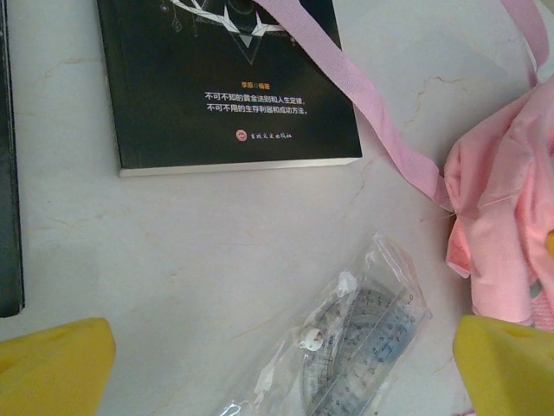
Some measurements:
Question: Is `depth(the book located at (216, 90)) - depth(the thin pink backpack strap located at (420, 171))` negative or positive?
Answer: negative

Question: Would moving the book located at (216, 90) a bit to the right, as the camera sees it, bring it sideways closer to the thin pink backpack strap located at (420, 171)?
Answer: yes

Question: In pixel coordinates, is x of the book located at (216, 90) minus x of the thin pink backpack strap located at (420, 171) positive or negative?
Answer: negative

Question: In pixel coordinates with the origin at the top-left and y increasing downward, which has the smaller y value: the book located at (216, 90) or the thin pink backpack strap located at (420, 171)?
Answer: the book

Question: Which side of the image, right or left, is farther from the large pink fabric backpack located at (497, 182)?
Answer: left

Question: With y measured upward from the image's bottom edge, which of the book located at (216, 90) or the thin pink backpack strap located at (420, 171) comes first when sorting by y descending?
Answer: the book

